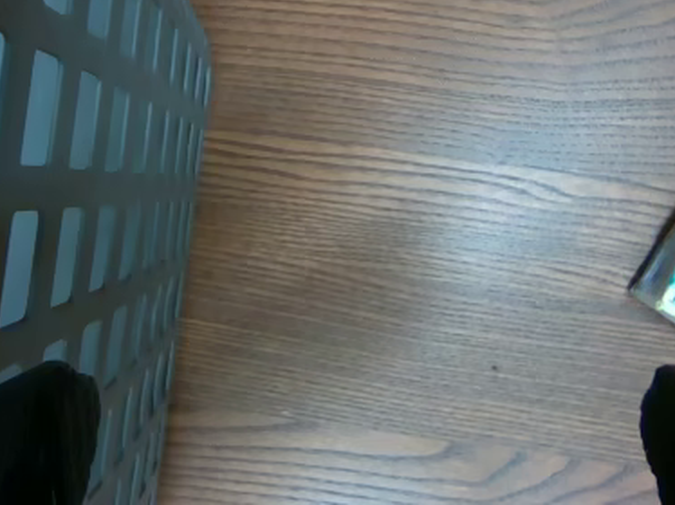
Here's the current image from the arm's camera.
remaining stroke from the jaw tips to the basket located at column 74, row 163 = 6.7 cm
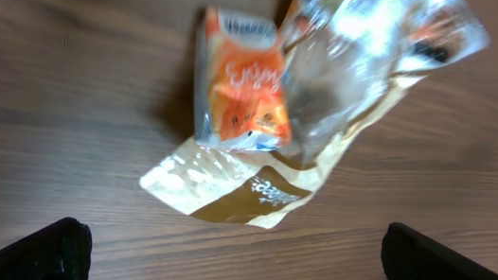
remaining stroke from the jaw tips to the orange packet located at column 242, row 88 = 8.2 cm
